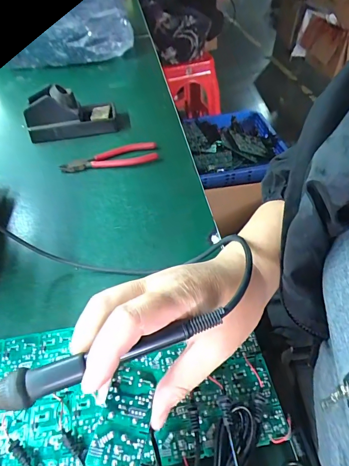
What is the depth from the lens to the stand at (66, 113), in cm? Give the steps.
Edges: (24, 118), (113, 105)
Physical span parallel to the image plane ≈ 14.8 cm
Apparent span = √((113 − 24)² + (118 − 105)²) = 90 px
Focal length ≈ 340 px
Depth = focal length × physical span / apparent span = 340 × 14.8 / 90 = 55.9 cm
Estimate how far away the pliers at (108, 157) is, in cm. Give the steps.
Edges: (59, 167), (155, 152)
Physical span parallel to the image plane ≈ 15.0 cm
Apparent span = √((155 − 59)² + (167 − 152)²) = 97 px
Depth = focal length × physical span / apparent span = 340 × 15.0 / 97 = 52.6 cm
